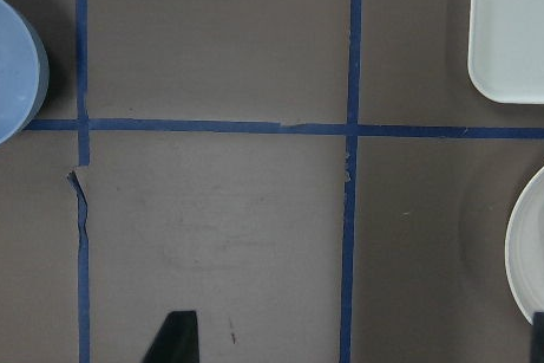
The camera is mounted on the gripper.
How far do the fingertips need to slide left or right to match up with the plate at (533, 257) (millimeters)?
=> 176 millimeters to the right.
At what distance from the camera does the plate at (533, 257) appear (millimeters)?
=> 485 millimeters.
